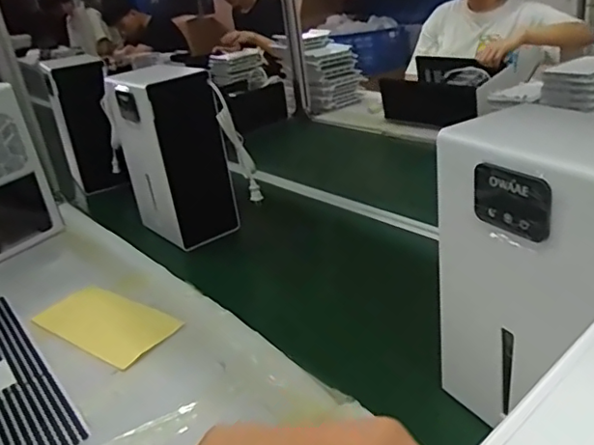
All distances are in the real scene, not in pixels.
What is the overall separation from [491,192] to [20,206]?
3.651ft

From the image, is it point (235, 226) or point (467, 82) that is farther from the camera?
point (467, 82)

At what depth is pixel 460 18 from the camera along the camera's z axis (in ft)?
6.432

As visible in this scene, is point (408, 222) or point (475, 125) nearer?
point (475, 125)

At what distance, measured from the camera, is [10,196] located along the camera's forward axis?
1275 mm

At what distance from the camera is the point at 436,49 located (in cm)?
200.2

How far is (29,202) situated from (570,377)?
130.3cm

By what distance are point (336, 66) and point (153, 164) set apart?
105.4 cm

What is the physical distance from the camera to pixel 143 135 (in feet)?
3.830

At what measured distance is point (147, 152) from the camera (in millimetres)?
1178

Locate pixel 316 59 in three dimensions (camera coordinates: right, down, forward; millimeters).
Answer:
(70, -581, 2007)

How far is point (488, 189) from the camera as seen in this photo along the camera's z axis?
0.536m

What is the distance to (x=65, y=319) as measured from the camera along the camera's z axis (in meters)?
0.968

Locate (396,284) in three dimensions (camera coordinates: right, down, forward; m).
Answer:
(0.278, 0.172, 1.572)

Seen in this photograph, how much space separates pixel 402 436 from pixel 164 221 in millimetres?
1109

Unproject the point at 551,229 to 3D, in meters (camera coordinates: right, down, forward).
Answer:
(0.222, 0.006, 0.489)

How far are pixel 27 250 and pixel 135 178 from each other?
290 mm

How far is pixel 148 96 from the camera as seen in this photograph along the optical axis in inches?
41.23

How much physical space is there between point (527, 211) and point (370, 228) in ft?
3.271

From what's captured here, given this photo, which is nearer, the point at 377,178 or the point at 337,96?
the point at 377,178

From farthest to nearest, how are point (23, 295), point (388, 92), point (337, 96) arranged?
point (337, 96) > point (388, 92) > point (23, 295)

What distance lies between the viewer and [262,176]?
4.385ft

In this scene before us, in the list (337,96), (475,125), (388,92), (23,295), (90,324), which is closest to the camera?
(475,125)
